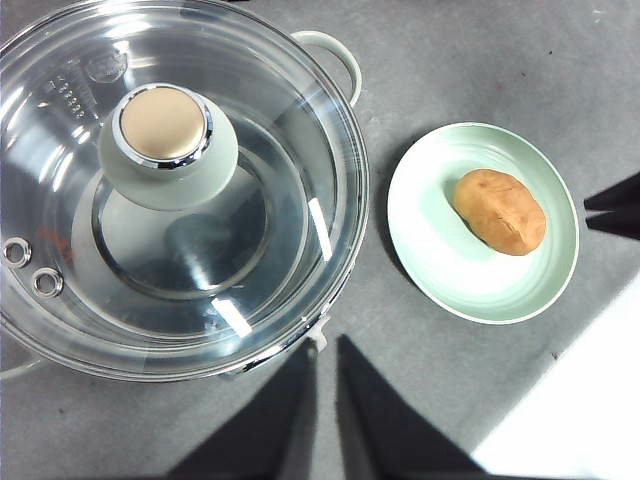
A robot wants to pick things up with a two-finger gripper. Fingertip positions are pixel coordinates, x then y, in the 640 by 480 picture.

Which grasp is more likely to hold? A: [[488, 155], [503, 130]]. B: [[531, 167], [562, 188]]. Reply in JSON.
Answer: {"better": "A", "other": "finger_hits_object"}

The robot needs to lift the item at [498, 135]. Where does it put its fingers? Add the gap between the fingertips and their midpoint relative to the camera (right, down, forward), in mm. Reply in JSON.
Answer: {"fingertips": [[377, 152], [429, 190]], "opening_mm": 65, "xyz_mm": [72, -69, 461]}

